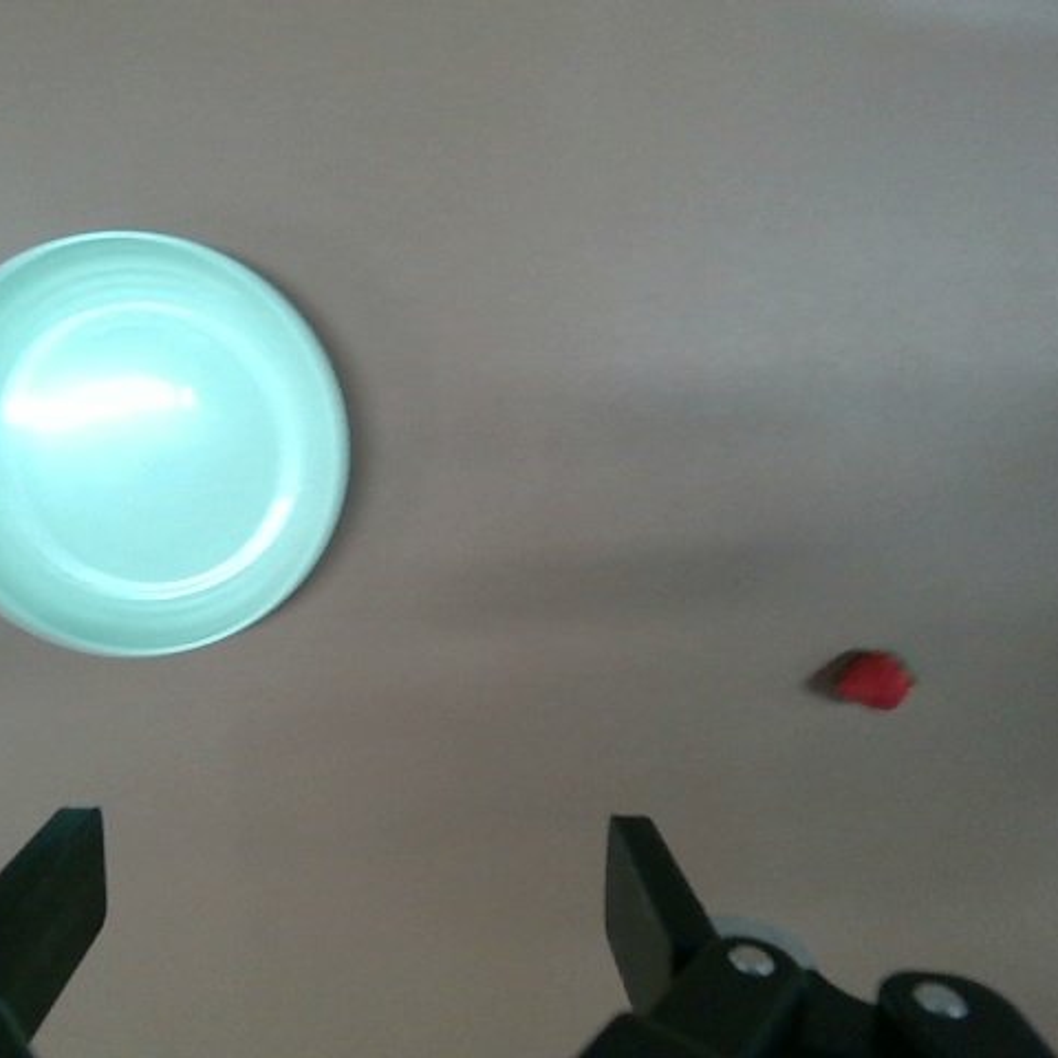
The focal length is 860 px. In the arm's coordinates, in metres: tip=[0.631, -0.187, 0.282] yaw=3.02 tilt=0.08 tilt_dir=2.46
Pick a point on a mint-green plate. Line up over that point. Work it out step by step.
Mint-green plate: pixel (131, 435)
Where the gripper would land: (352, 588)
Gap right in the image: about -0.106 m
Gap up in the image: about 0.081 m
Image right, in the arm's axes = (cos(yaw), sin(yaw)) = (cos(3.02), sin(3.02)) = (-0.993, 0.121)
Image up, in the arm's axes = (-sin(yaw), cos(yaw)) = (-0.121, -0.993)
Move = gap right * image right + gap up * image up = -0.106 * (-0.993, 0.121) + 0.081 * (-0.121, -0.993) = (0.095, -0.093) m
Target = tip + move = (0.631, -0.187) + (0.095, -0.093) = (0.726, -0.280) m
Distance to move = sqrt(0.095^2 + (-0.093)^2) = 0.133 m
Lined up to begin with (within 0.02 m)? 0.133 >= 0.02, so no
